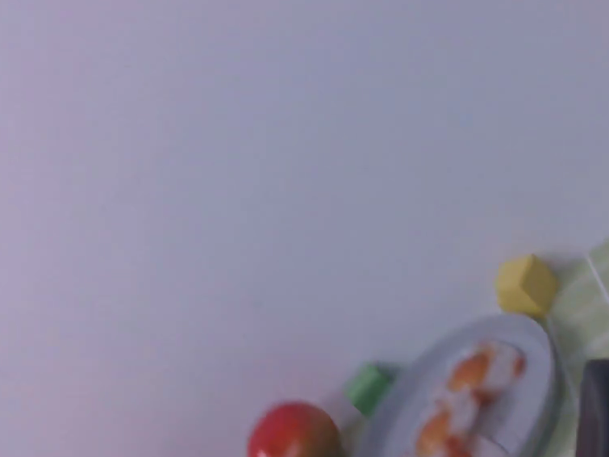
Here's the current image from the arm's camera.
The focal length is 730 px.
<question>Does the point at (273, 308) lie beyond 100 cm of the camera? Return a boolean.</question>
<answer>false</answer>
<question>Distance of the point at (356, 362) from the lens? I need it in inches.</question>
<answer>I'd estimate 25.6 in.</answer>
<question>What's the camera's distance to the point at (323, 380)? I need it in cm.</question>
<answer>Close to 66.5 cm.</answer>
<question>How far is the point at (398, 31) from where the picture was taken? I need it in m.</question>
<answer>The depth is 0.523 m.</answer>
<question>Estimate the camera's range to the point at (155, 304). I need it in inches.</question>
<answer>Depth: 25.7 in.</answer>
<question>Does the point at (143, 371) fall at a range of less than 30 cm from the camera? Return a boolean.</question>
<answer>false</answer>
